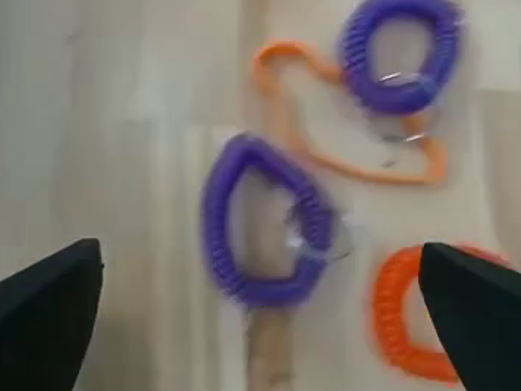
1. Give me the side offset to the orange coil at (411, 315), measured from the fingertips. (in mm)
right 57 millimetres
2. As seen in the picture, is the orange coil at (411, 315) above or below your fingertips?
below
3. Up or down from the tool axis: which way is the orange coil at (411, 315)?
down
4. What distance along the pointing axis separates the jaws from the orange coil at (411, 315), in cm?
4.1 centimetres
